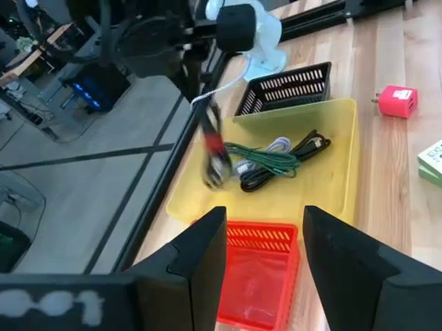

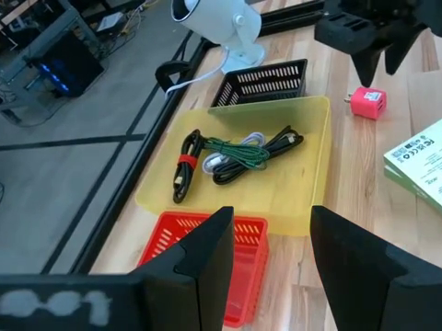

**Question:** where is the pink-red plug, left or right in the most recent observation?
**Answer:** right

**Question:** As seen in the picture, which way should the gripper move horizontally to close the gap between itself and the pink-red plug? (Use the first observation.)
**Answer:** right

